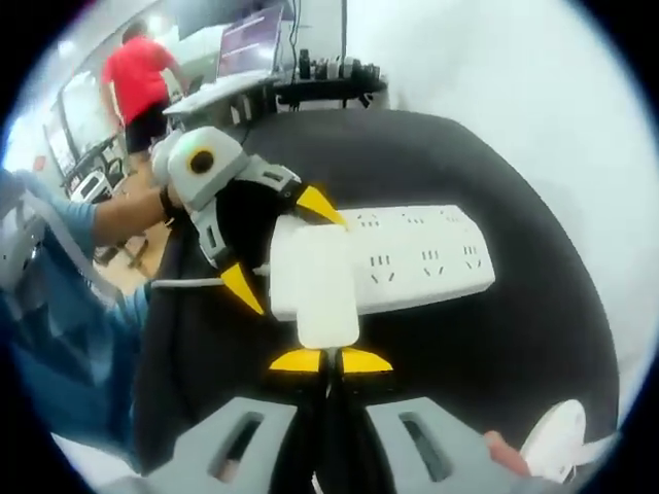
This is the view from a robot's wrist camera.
Does the white plug block @ (x=325, y=303) measure less than 7 cm from side to side? (yes/no)
Yes

